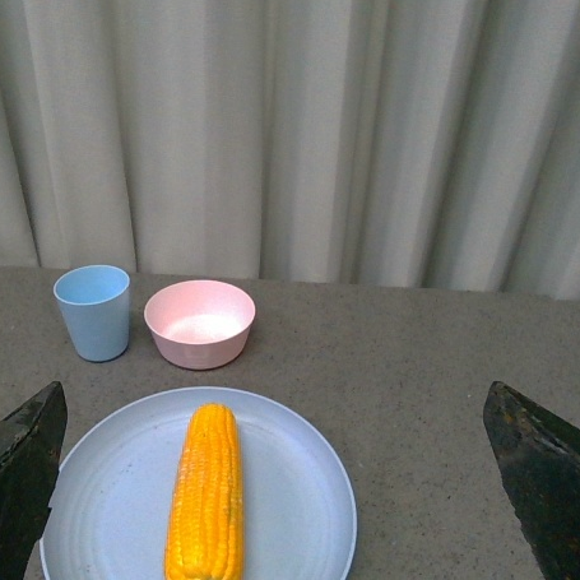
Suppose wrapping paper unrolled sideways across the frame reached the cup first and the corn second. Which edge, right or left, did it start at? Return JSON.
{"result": "left"}
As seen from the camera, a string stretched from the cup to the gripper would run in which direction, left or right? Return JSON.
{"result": "right"}
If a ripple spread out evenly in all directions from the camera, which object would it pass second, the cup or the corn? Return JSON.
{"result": "the cup"}
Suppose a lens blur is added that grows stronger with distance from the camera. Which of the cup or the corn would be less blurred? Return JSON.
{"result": "the corn"}
